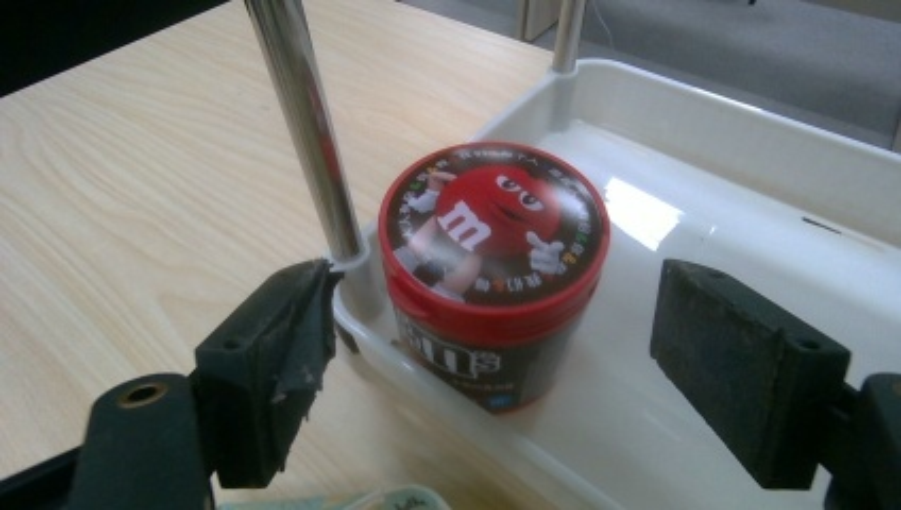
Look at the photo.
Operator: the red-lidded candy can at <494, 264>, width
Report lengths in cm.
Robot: Looks like 6.3 cm.
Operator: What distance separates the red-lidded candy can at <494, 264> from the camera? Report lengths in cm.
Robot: The depth is 12.4 cm.
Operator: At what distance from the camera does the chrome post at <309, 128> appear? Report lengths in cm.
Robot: I'd say 12.4 cm.
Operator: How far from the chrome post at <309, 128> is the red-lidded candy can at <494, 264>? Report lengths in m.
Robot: The distance is about 0.062 m.
